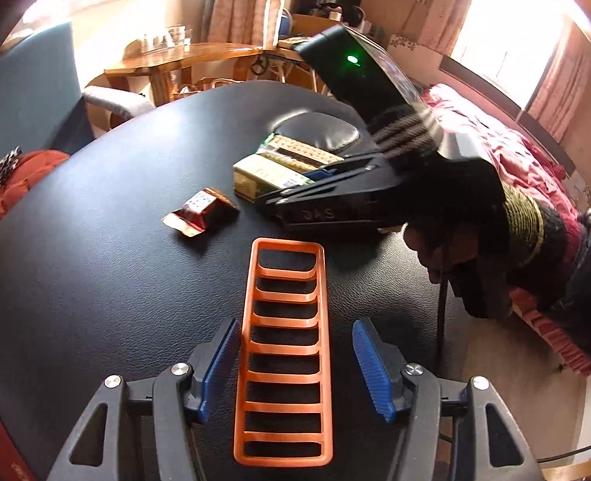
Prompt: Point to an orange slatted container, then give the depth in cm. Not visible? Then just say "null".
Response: x=285, y=337, 15.1 centimetres

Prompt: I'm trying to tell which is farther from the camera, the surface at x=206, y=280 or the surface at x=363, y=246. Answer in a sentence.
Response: Comparing how far the surface at x=206, y=280 and the surface at x=363, y=246 are from the camera, the farther is the surface at x=363, y=246.

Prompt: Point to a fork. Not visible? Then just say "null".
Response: null

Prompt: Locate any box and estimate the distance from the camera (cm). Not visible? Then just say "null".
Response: x=254, y=179, 20.3 centimetres

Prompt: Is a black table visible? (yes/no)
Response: Yes

